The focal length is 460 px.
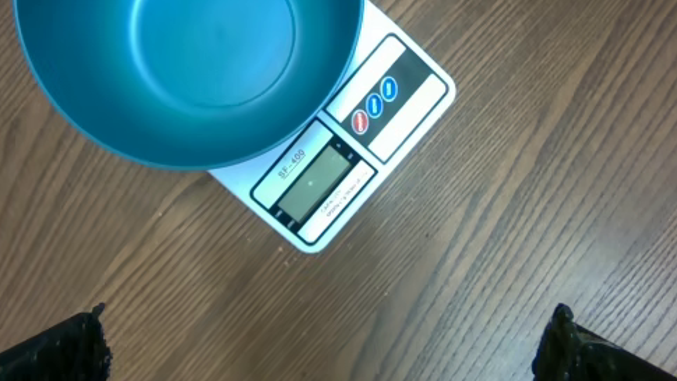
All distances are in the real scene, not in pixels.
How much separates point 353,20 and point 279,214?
0.444ft

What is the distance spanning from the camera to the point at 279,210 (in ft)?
0.98

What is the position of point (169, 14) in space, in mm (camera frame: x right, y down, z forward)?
(-103, -107, 270)

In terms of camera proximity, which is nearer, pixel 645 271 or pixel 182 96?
pixel 182 96

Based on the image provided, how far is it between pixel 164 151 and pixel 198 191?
3.43 inches

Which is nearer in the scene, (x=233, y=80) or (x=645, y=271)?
(x=233, y=80)

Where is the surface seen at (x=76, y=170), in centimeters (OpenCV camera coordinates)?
(-18.4, -1.4, 31.3)

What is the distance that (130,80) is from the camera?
261 mm

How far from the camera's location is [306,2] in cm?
26.5

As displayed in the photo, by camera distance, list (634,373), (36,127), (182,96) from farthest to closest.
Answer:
(36,127)
(182,96)
(634,373)

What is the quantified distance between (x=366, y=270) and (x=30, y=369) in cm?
25.8

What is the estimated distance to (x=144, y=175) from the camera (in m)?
0.31

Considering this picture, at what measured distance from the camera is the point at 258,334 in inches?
12.58

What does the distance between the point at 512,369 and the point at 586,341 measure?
0.27m

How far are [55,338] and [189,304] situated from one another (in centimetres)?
25.0

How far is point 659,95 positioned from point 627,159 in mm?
50

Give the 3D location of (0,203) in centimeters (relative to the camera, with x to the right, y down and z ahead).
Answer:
(-23.8, 0.9, 31.2)

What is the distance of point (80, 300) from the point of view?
0.32 metres

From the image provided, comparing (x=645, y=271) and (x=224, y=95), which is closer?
(x=224, y=95)

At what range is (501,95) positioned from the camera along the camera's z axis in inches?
12.44

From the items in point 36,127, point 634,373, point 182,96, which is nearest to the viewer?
point 634,373

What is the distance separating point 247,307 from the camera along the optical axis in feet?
1.04

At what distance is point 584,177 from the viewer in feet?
1.05
